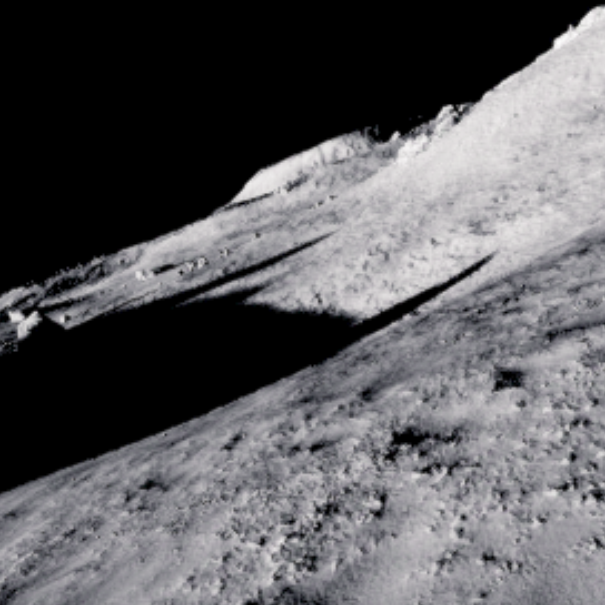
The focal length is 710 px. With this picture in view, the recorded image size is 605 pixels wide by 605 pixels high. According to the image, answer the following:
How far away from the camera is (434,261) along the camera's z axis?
4477 cm

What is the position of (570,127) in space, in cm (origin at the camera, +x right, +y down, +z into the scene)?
(2424, -1574, 6000)

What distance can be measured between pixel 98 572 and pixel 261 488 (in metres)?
1.45

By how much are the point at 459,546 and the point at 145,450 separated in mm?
9108

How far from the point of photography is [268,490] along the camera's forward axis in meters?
6.51

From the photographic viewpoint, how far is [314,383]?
36.5 ft

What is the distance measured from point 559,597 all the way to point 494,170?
6323 centimetres

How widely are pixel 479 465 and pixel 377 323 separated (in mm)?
32319

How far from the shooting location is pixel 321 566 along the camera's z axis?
176 inches

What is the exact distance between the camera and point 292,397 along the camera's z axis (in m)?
10.6

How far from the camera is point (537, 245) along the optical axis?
30379 millimetres

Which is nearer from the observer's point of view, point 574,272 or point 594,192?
point 574,272

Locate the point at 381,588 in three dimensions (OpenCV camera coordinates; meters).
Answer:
(0.45, 1.50, 3.84)

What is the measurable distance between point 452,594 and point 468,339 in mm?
5866

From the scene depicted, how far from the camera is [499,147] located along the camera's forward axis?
7037 cm

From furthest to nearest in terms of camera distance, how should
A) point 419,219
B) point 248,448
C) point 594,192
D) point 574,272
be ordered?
point 419,219
point 594,192
point 574,272
point 248,448

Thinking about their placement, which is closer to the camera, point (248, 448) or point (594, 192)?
point (248, 448)

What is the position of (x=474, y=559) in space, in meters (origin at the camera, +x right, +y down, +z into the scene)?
(0.91, 1.32, 3.65)

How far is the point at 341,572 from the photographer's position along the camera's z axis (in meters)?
4.25

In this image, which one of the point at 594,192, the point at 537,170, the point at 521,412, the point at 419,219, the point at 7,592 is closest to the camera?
the point at 521,412

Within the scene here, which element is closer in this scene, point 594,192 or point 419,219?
point 594,192

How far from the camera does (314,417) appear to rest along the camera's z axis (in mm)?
8321

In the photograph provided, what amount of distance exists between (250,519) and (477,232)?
41305 mm
